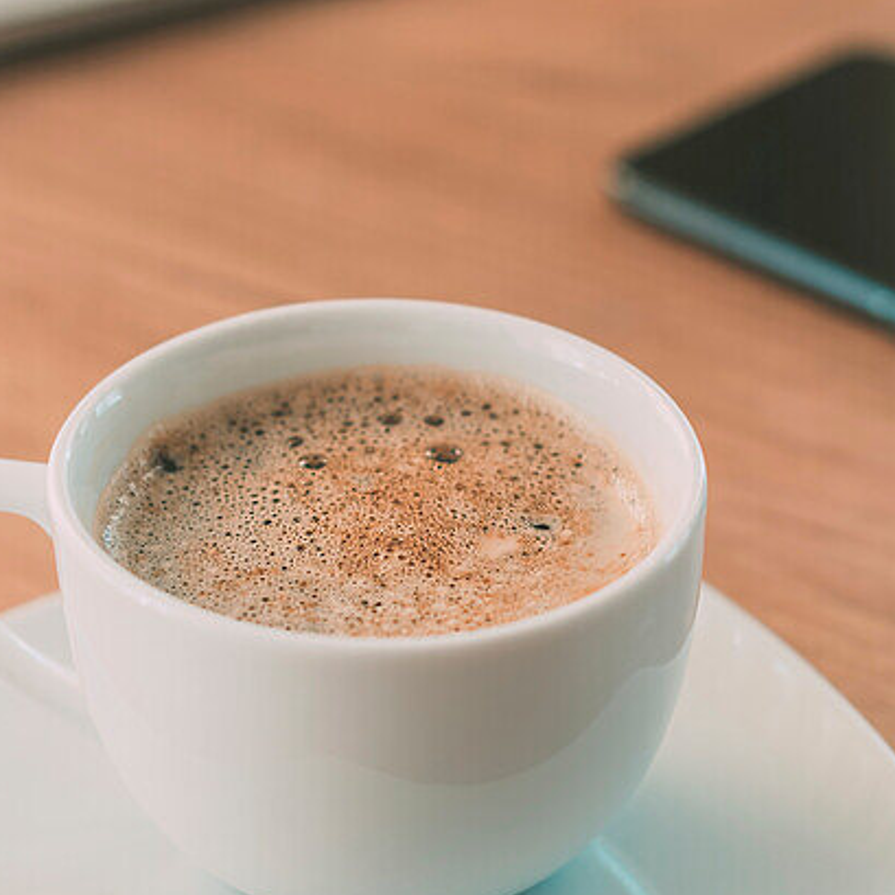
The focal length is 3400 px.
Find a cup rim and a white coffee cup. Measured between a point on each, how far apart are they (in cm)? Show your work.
Cup rim: pixel (379, 644), depth ≈ 43.5 cm
White coffee cup: pixel (335, 712), depth ≈ 43.9 cm
Gap in the image plane ≈ 1.1 cm
Depth gap = 43.9 - 43.5 = 0.4 cm
Straight-line distance = √(gap in the image plane² + depth gap²) = √(1.1² + 0.4²) = 1.2 cm
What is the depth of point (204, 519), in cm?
48.4
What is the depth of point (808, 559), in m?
0.57
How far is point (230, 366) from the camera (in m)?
0.51
